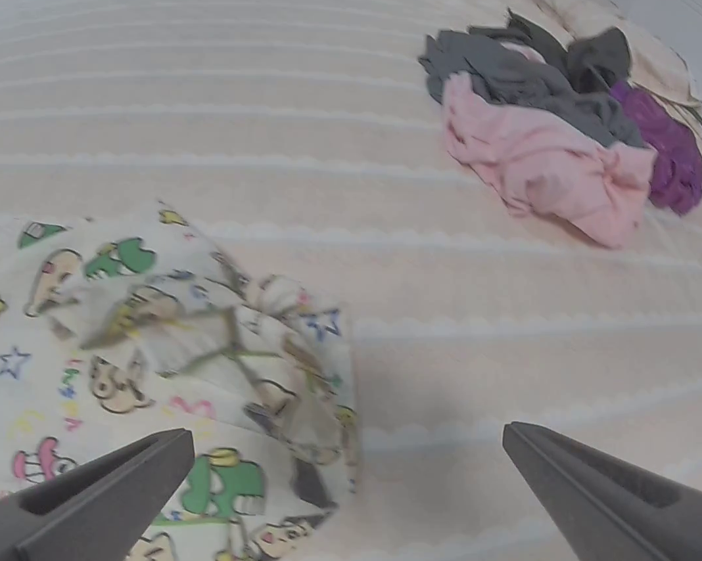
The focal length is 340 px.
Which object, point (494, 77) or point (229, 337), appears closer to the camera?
point (229, 337)

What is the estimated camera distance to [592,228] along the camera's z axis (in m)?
0.297

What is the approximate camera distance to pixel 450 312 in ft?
0.849

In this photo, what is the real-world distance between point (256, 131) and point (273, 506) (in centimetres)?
30.7

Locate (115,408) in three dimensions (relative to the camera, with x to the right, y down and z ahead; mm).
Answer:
(-128, 71, 156)

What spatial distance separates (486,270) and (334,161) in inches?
6.64

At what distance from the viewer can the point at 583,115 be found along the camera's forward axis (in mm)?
324

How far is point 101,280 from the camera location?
0.182 meters

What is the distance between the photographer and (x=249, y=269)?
24.5cm

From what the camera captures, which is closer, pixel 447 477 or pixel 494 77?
pixel 447 477

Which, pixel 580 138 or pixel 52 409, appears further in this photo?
pixel 580 138

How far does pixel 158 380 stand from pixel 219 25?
1.625 ft

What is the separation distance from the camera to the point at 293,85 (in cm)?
35.1

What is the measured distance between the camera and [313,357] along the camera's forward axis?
0.695 ft

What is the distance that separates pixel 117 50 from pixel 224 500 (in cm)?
53.4

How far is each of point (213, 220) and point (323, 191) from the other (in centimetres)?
9.6

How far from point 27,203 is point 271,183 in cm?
23.5

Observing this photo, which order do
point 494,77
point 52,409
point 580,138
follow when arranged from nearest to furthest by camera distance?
1. point 52,409
2. point 580,138
3. point 494,77

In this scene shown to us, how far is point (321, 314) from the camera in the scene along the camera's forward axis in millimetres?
233

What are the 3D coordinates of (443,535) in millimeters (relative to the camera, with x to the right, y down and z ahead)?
(60, 164, 186)

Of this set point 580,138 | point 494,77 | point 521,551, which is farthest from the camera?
point 494,77

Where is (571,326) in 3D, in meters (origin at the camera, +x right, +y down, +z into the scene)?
(0.196, 0.042, 0.272)

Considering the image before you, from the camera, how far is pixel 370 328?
24.3 centimetres
